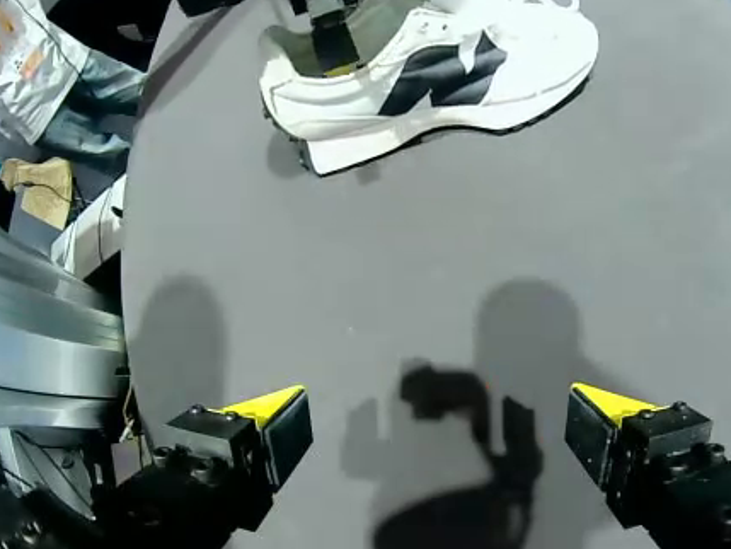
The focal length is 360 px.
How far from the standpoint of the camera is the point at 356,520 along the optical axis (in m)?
0.224

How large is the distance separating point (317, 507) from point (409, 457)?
86 millimetres

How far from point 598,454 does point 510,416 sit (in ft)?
0.481

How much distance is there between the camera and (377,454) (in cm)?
23.3

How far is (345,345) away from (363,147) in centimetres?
15.4

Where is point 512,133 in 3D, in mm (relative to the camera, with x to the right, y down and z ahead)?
(117, -117, 265)

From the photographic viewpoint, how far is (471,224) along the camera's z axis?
0.255 metres

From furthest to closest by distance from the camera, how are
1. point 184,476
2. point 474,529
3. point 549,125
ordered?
point 549,125, point 474,529, point 184,476

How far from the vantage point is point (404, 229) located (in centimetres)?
26.9

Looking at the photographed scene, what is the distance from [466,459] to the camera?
0.706 ft

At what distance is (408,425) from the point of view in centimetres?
23.2

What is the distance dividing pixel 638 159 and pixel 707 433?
26.5cm

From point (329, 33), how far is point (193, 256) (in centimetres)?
23.2

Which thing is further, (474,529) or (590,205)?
(590,205)

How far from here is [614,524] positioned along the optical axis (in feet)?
0.549

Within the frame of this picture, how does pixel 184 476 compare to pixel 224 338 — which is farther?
pixel 224 338

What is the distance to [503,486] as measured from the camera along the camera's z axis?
20.2 cm

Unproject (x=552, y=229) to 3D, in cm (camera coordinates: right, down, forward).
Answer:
(13.5, -3.3, 23.6)

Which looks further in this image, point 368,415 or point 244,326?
point 244,326

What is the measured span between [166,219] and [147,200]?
0.056m

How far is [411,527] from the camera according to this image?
212 mm

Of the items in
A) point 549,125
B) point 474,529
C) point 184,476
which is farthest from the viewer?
point 549,125

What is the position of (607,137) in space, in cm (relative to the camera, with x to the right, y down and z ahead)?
(20.0, -11.8, 23.9)
